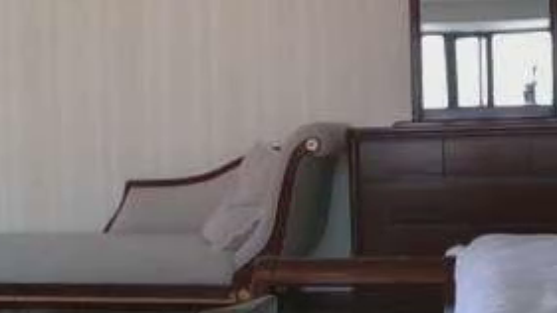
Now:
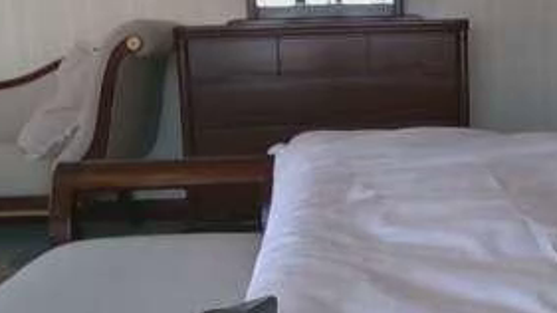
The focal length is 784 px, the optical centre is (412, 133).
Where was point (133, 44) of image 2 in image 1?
[311, 145]
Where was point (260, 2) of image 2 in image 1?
[425, 105]
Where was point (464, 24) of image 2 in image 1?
out of view
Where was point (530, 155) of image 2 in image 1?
out of view
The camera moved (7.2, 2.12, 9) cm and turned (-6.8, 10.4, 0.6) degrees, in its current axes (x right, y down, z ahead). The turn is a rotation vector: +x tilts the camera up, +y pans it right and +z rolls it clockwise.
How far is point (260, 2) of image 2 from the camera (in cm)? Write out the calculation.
Same point in image 1: (425, 105)
Lens distortion: small
Corrected for the turn = (425, 105) rotated by (6.8, -10.4, -0.6) degrees = (280, 10)
Parallax in x = 280 - 260 = 20 px
Pixels from centre = 280 - 412 = -132 px
Depth = (focal length · move right - pixels from centre · move ahead) / parallax = (784 · 7.2 - (-132) · 9) / 20 = (5644.8 - (-1188)) / 20 = 6832.8 / 20 = 341.6 cm
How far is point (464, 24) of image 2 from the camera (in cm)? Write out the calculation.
Same point in image 1: out of view, so can't triangulate
Estimated depth ≈ 309.6 cm
